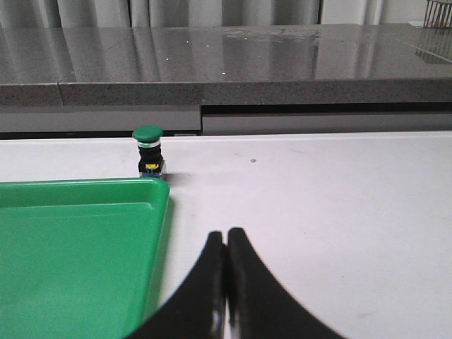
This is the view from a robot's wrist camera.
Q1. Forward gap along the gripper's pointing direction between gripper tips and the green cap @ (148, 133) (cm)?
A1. 31.7

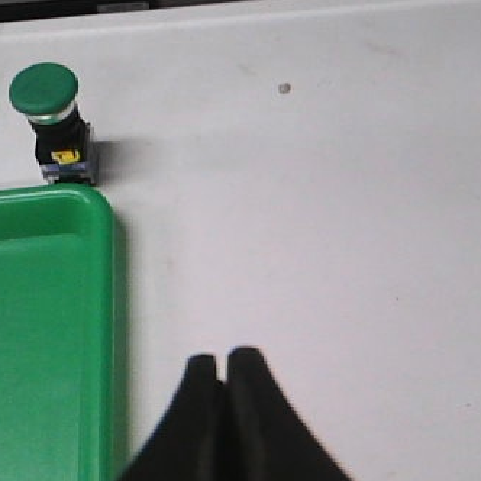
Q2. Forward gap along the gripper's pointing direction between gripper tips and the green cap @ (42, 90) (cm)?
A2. 28.5

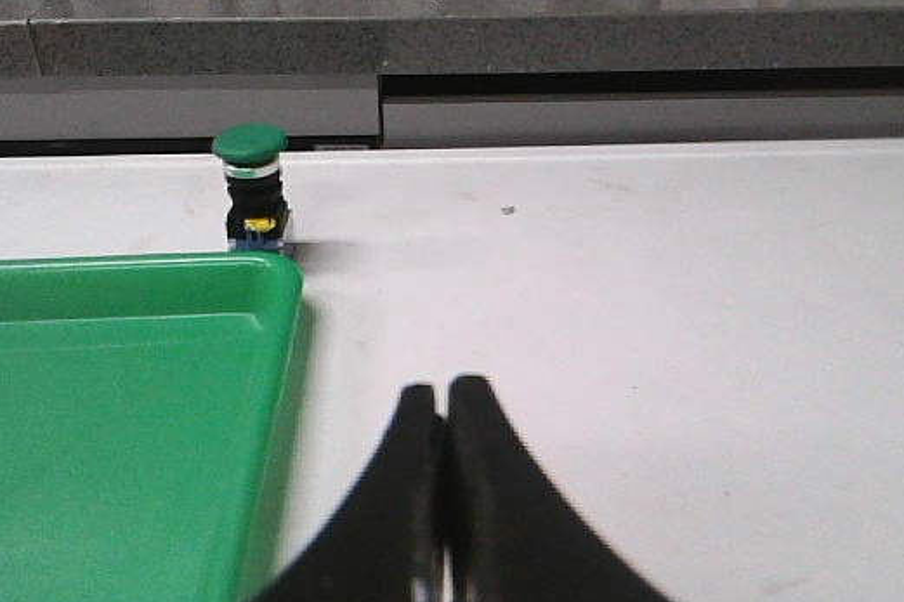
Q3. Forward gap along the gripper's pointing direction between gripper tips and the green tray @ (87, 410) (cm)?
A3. 21.7

